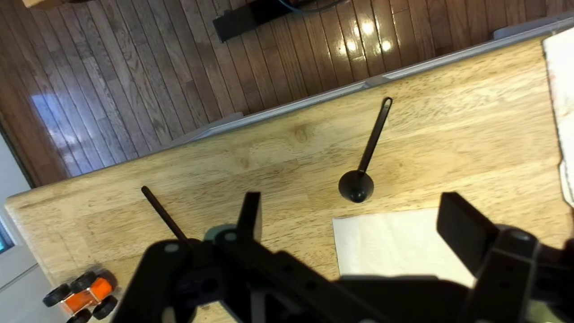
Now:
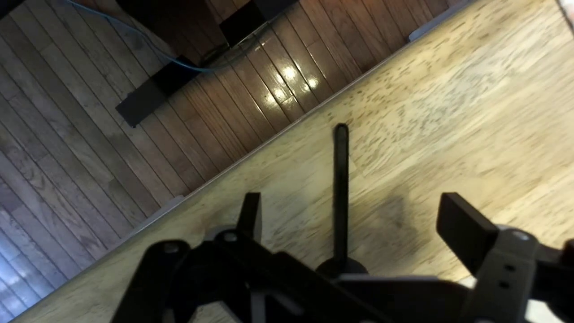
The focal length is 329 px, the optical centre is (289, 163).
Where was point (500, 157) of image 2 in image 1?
[475, 146]
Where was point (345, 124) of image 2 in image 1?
[391, 99]
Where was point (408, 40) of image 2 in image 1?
[490, 37]
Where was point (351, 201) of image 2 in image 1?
[379, 142]
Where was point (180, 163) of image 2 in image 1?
[248, 85]
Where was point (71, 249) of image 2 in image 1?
[143, 126]
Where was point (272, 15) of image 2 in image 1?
out of view
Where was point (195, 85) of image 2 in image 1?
[282, 21]
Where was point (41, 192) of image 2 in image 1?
[133, 72]
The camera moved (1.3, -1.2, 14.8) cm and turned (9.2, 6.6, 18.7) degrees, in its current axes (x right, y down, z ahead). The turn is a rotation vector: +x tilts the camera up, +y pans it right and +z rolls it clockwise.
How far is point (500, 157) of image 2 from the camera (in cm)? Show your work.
In image 1: (475, 146)
Lens distortion: small
With the camera's turn undone = (475, 146) rotated by (-9.2, -6.6, -18.7) degrees = (421, 148)
Parallax in x = 421 − 500 = -79 px
Pixels from centre = 421 − 289 = 132 px
Depth = (focal length × move right − pixels from centre × move ahead) / parallax = (329 × 1.3 − 132 × 14.8) / (-79) = (427.7 − 1953.6) / (-79) = -1525.9 / (-79) = 19.3 cm
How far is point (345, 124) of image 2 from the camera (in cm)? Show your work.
In image 1: (391, 99)
Lens distortion: small
With the camera's turn undone = (391, 99) rotated by (-9.2, -6.6, -18.7) degrees = (333, 131)
Parallax in x = 333 − 345 = -12 px
Pixels from centre = 333 − 289 = 44 px
Depth = (focal length × move right − pixels from centre × move ahead) / parallax = (329 × 1.3 − 44 × 14.8) / (-12) = (427.7 − 651.2) / (-12) = -223.5 / (-12) = 18.6 cm
